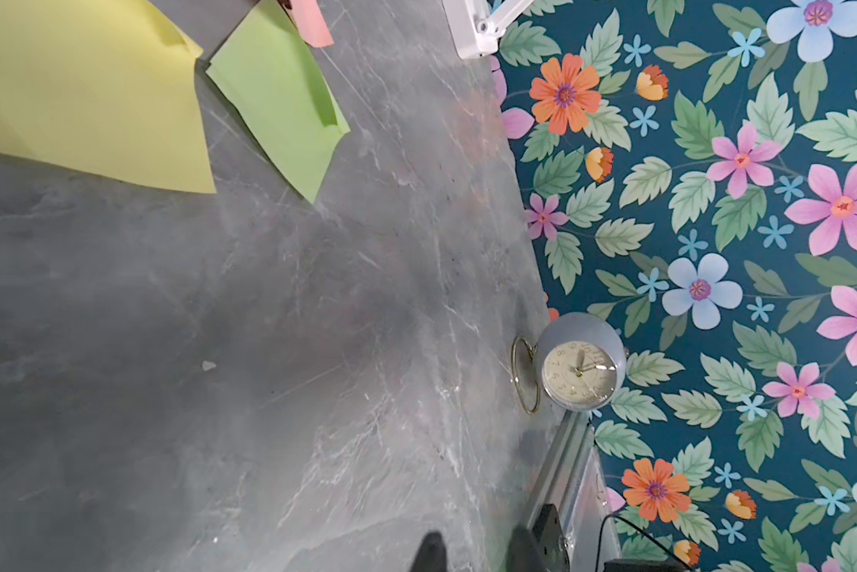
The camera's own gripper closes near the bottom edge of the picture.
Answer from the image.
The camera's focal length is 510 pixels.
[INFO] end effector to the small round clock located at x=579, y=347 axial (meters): 0.328
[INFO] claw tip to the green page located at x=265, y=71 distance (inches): 9.3
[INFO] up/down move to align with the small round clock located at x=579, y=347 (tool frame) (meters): down: 0.188
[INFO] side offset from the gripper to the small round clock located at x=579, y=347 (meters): right: 0.086
